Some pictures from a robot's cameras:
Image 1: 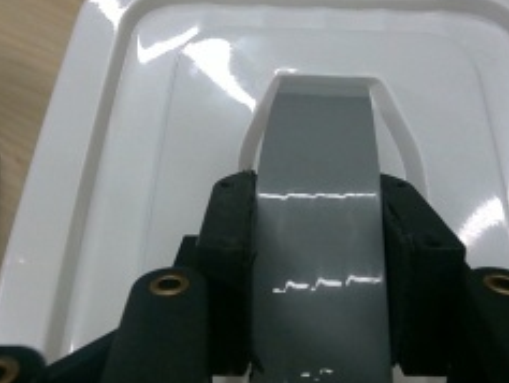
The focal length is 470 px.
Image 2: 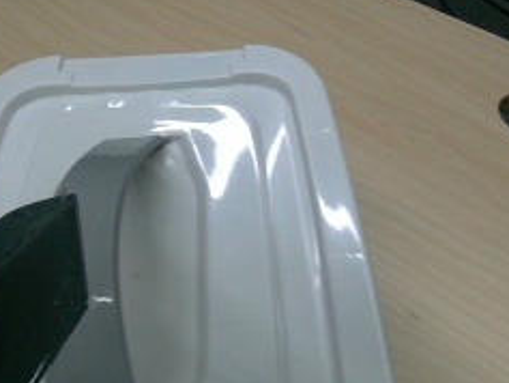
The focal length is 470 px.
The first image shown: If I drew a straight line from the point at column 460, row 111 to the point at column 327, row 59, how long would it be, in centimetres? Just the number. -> 5
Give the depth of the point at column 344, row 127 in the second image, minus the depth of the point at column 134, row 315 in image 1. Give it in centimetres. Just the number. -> 32
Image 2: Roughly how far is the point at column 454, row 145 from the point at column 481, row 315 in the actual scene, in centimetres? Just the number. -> 14
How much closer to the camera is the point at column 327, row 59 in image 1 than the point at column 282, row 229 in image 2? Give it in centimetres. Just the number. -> 4
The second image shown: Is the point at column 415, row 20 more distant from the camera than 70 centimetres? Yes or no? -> no
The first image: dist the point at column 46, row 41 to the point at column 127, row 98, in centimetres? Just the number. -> 24
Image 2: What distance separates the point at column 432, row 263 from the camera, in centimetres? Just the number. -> 32
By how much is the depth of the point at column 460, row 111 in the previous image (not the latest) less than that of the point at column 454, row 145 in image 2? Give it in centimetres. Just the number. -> 23
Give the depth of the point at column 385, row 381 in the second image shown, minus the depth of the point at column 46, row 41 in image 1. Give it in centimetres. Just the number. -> -18
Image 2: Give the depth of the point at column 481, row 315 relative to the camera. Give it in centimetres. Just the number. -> 30
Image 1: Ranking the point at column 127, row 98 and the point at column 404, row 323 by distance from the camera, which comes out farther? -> point at column 127, row 98
